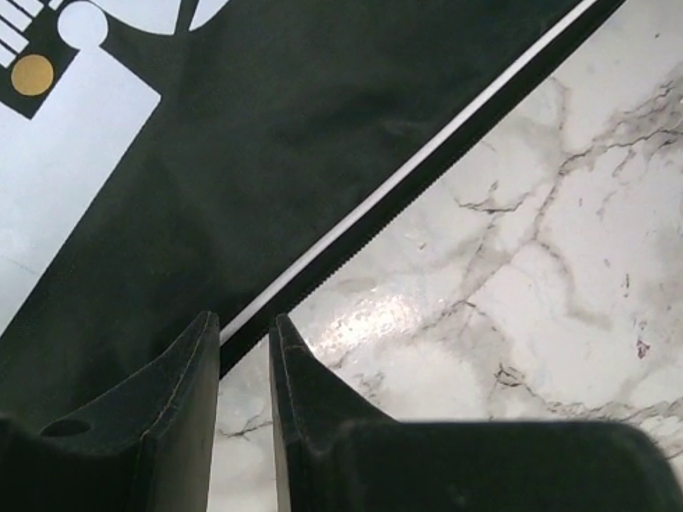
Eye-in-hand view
1. What's the remaining forward stroke to the bag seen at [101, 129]?
4 centimeters.
2. With a tolerance of 4 centimeters, is the gripper pointed at the bag? Write 1 for yes and 0 for no.
0
